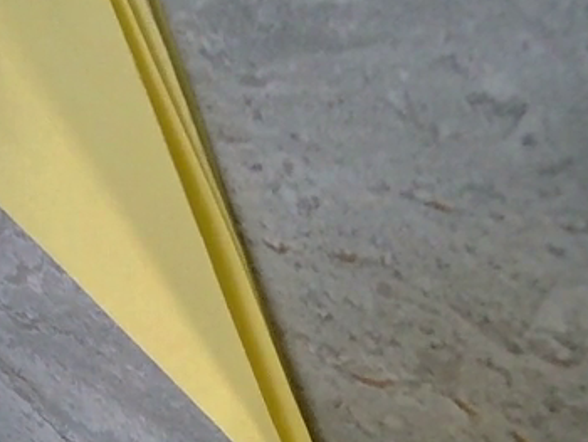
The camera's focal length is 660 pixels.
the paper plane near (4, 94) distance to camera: 11.5 centimetres
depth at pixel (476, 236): 6.7 centimetres
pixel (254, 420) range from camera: 9.9 centimetres
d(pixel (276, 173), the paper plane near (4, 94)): 6.2 centimetres
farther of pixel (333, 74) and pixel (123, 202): Pixel (123, 202)
